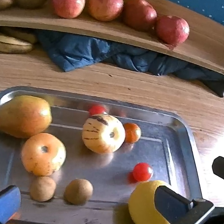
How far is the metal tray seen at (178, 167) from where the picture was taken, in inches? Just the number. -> 11.2
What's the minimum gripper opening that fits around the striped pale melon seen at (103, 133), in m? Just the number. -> 0.054
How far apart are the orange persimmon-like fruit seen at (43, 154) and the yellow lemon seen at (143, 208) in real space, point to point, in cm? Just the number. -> 11.7
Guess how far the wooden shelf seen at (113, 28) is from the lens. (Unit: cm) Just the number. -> 35.4
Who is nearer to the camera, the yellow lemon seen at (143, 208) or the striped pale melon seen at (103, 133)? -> yellow lemon
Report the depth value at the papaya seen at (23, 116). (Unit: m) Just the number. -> 0.226
